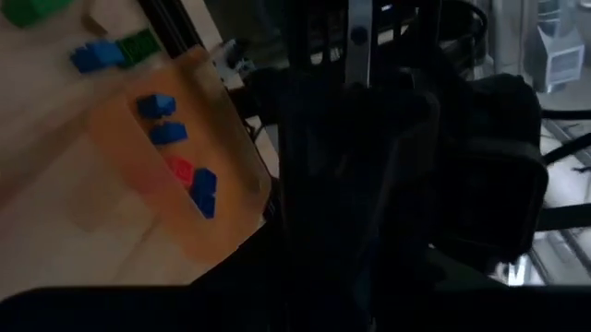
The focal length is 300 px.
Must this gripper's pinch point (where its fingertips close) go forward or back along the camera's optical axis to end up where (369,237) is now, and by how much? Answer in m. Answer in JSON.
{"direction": "back", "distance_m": 0.033}

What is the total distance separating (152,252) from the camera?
0.349 meters

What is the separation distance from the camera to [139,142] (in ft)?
0.978

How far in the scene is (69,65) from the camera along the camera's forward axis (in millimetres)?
296

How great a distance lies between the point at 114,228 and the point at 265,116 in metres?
0.271

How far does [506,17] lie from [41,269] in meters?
4.211

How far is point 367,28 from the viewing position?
0.115 meters

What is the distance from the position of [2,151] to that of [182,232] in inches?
7.73

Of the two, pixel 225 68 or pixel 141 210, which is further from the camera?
pixel 225 68

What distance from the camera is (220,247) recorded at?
0.403m

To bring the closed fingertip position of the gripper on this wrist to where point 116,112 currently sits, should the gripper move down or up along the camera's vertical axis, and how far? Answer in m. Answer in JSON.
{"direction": "up", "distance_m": 0.072}

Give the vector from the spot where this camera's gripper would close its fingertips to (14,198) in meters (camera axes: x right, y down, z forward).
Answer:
(-0.235, 0.005, 0.125)

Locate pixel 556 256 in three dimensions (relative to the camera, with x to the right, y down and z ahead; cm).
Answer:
(250.5, 85.6, 286.2)

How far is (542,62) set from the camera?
3015 mm

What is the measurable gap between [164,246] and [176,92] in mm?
221

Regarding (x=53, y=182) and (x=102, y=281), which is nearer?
(x=53, y=182)

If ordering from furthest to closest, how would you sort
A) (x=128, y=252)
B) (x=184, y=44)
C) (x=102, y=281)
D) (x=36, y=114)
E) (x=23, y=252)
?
(x=184, y=44), (x=128, y=252), (x=102, y=281), (x=36, y=114), (x=23, y=252)

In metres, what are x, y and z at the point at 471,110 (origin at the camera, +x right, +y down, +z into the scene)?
(0.111, -0.037, 0.189)

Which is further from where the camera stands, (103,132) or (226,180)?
(226,180)

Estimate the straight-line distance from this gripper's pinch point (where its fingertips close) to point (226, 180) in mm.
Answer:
426

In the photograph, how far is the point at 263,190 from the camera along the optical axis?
20.64 inches

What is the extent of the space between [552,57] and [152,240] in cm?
386.8

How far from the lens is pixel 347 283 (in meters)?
0.066

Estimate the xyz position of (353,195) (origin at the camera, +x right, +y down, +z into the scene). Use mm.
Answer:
(15, 7, 82)

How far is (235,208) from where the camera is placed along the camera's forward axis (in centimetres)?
50.1

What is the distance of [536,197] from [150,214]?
362mm

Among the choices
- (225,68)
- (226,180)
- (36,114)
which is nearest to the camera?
(36,114)
